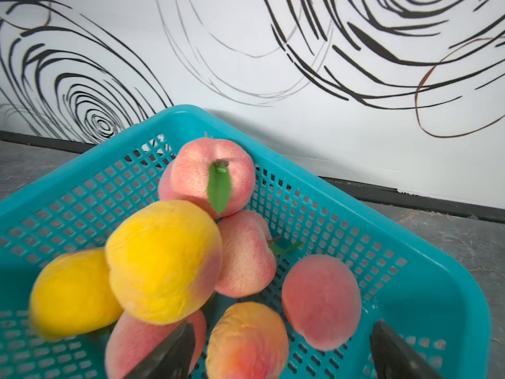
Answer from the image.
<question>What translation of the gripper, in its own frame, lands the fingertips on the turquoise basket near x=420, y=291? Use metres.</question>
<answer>0.115 to the right, then 0.063 down, then 0.061 forward</answer>
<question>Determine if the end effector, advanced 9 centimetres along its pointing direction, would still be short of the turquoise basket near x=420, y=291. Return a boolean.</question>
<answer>False</answer>
